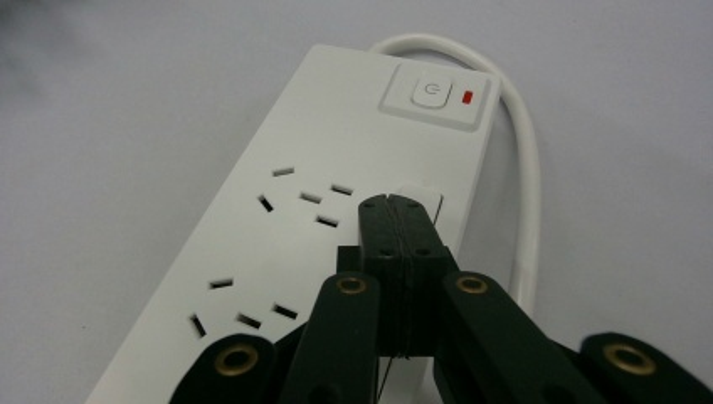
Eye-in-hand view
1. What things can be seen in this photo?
A white power strip with a white cable lies on a pale grey surface, with a black gripper in front of it.
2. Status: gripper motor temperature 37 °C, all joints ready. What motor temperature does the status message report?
The status message reports a gripper motor temperature of 37 °C.
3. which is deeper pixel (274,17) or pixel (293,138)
pixel (274,17)
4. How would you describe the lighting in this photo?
The lighting is dim and soft, giving the scene a greyish look.
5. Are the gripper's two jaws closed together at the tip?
Yes, they are closed.
